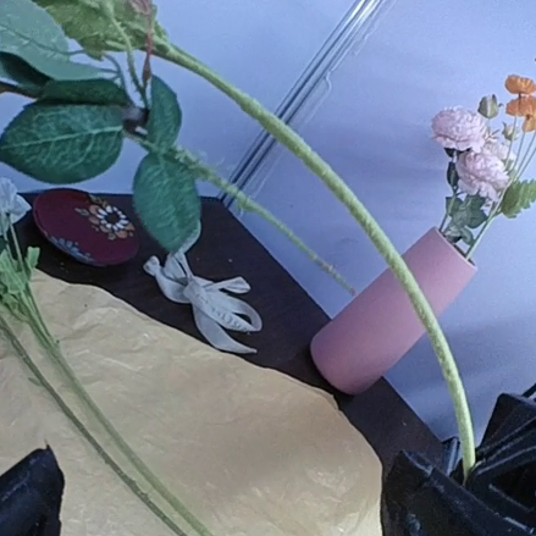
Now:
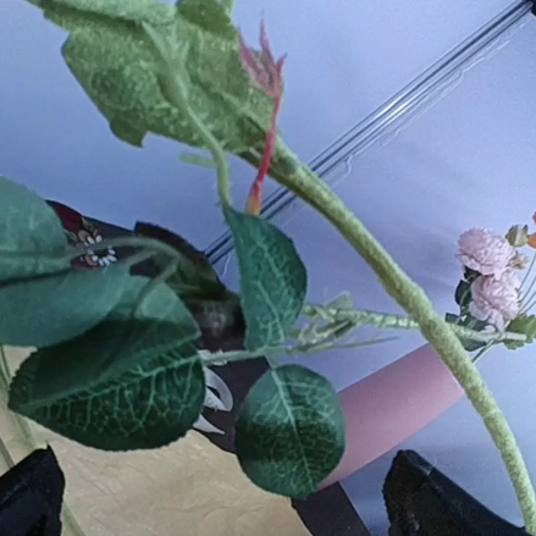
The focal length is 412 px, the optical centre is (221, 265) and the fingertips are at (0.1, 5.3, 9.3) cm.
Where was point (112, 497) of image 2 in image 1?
[158, 419]
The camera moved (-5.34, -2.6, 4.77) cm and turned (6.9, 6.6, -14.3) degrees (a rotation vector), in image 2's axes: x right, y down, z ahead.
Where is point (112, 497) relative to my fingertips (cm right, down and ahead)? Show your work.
Match in image 1: (158, 419)
Lens distortion: too large to triangulate
Depth by eye ~ 30.1 cm
Right of the camera ~ -9.1 cm
Down from the camera ~ 19.5 cm
From the fingertips = (right, down, depth) - fingertips = (-9.1, 19.5, 30.1) - (0.1, 5.3, 9.3) = (-9.2, 14.2, 20.8) cm
Would the fingertips close on that exact spot? no
